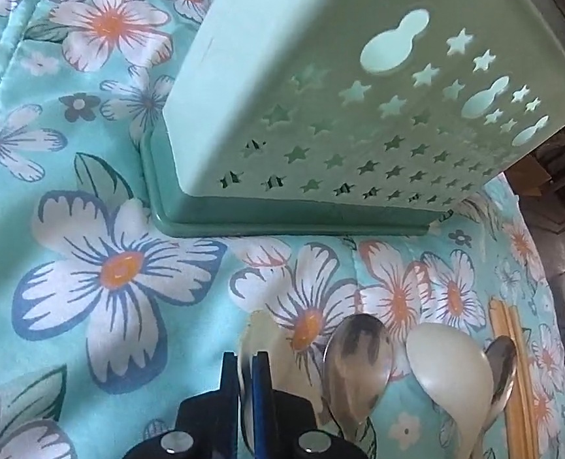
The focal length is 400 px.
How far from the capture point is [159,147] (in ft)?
0.51

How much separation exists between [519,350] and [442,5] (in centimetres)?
26.0

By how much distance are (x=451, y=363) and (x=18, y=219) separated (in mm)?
198

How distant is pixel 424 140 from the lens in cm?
16.0

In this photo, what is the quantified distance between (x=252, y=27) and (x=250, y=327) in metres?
0.10

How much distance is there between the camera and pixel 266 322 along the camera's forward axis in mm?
147

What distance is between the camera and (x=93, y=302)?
11.3 cm

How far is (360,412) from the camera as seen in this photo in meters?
0.16

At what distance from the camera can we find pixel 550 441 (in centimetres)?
23.3

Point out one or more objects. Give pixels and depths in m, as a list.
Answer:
- mint green utensil holder (347,67): 0.110 m

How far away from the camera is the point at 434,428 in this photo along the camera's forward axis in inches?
6.85

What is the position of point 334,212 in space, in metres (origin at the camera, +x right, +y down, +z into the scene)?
(0.024, -0.008, 0.187)

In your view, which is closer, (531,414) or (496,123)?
(496,123)

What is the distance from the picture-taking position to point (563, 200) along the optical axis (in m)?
3.45

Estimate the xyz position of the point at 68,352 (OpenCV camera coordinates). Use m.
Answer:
(-0.063, 0.036, 0.102)

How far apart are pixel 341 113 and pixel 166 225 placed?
0.07 m

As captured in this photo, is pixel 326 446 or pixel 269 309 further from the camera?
pixel 269 309

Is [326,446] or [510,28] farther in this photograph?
[510,28]
